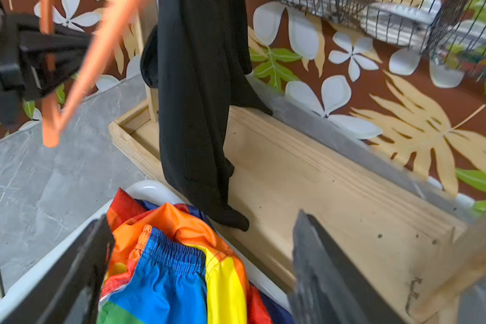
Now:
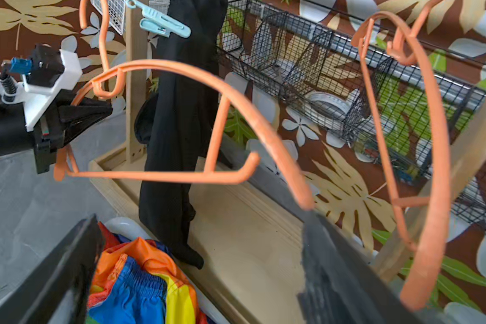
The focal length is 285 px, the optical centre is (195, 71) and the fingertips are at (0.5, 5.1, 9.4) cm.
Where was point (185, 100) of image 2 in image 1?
[199, 20]
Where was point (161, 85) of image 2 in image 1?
[162, 3]
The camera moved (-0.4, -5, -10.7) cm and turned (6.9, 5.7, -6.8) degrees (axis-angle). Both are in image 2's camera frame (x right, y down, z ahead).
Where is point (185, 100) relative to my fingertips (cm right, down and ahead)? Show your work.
In image 1: (199, 20)
Lens distortion: small, but non-square pixels can throw off triangulation
Depth ≈ 35.1 cm
Right of the camera ≈ -1.3 cm
Down from the camera ≈ 3.3 cm
Offset = (right, down, depth) - fingertips = (-1.3, 3.3, 35.1) - (0.5, 5.1, 9.4) = (-1.8, -1.8, 25.7) cm
Is that point where the fingertips would close? no
